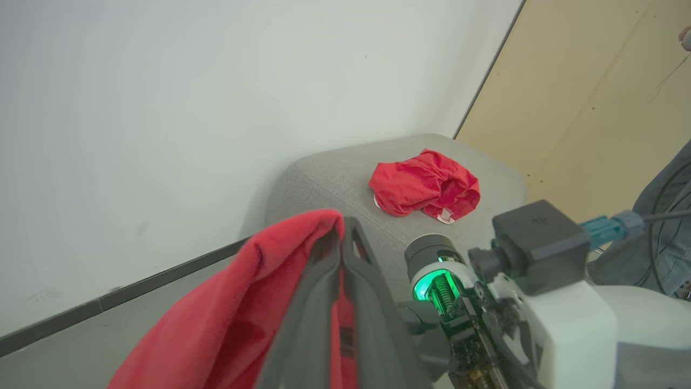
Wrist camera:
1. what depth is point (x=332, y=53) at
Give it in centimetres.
About 61.9 centimetres
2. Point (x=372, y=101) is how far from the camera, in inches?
About 32.6 inches
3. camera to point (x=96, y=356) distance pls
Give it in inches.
About 17.3 inches
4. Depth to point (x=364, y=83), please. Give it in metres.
About 0.756 metres
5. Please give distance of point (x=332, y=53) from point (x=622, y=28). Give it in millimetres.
About 1400 millimetres
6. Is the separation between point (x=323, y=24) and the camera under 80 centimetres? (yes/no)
Yes
